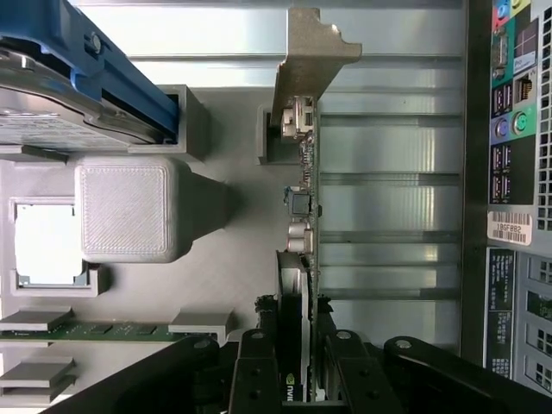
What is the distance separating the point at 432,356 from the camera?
9.5 centimetres

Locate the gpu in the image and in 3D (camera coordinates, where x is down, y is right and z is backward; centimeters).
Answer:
(308, 207), at (-0.2, 1.4, -14.2)

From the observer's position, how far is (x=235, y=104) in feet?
0.745

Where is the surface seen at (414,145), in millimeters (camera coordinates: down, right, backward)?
(-44, 94, -227)

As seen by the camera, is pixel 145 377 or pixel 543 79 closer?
pixel 145 377

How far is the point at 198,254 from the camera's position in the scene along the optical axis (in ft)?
0.752

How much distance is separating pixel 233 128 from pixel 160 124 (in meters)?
0.066

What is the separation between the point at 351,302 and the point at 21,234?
220mm

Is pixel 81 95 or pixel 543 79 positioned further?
pixel 543 79

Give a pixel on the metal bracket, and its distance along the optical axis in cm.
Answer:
(310, 51), 10.0 cm

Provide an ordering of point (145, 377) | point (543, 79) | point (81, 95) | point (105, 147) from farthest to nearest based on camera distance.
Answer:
point (105, 147) → point (543, 79) → point (81, 95) → point (145, 377)

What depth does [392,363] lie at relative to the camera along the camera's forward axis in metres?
0.099

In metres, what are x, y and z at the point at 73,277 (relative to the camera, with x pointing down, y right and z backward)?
(0.042, -0.129, -0.216)

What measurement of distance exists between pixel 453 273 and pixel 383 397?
0.182 metres

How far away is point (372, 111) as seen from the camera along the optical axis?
22.8cm

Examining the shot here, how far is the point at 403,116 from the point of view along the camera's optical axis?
0.227 m

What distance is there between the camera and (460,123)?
0.729 feet

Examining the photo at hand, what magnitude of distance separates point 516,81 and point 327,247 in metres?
0.147

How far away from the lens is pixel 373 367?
8.7cm
